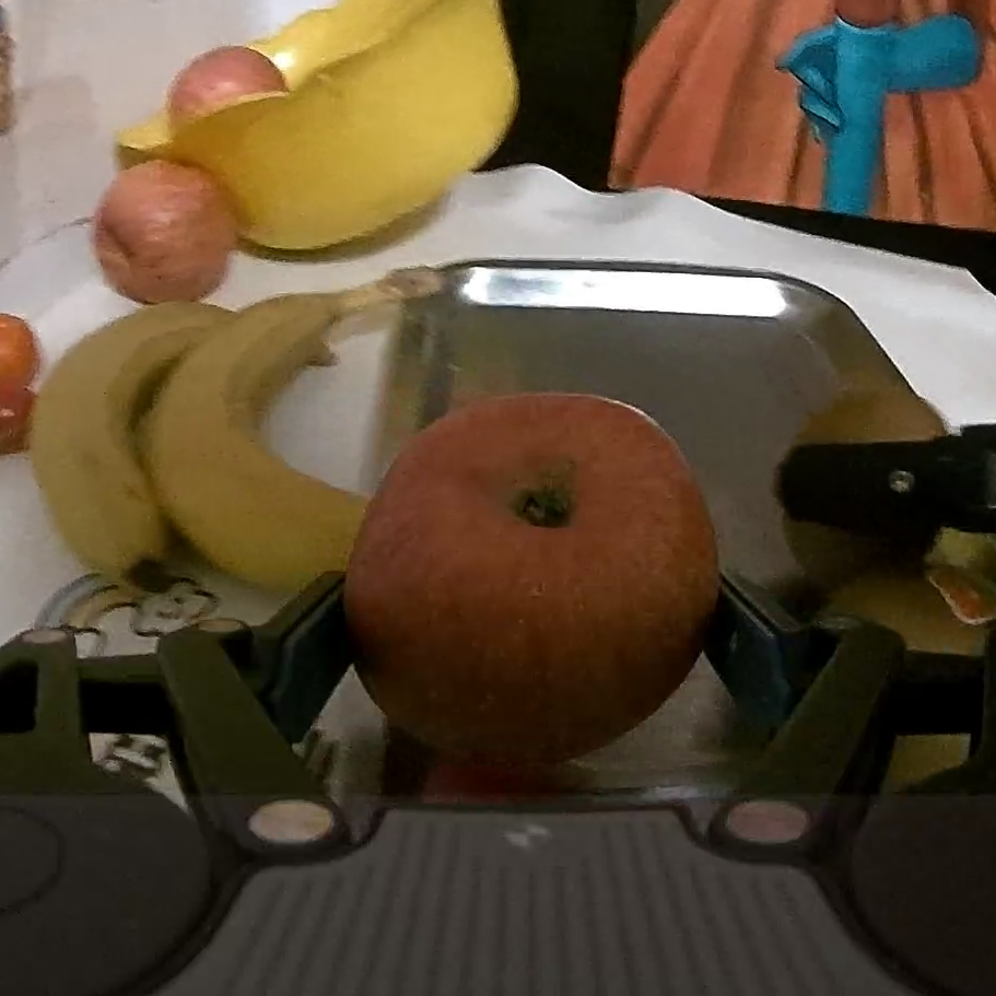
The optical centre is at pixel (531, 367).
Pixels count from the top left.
Q: What would the coordinates of the banana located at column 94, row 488 be in the camera's reference frame (x right, y down, z forward), in mm?
A: [-118, 27, 200]
Q: Report the vector from the camera to the red apple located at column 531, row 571 as three numbers in mm, with axes x right, y down, z forward.
A: [1, 28, 122]
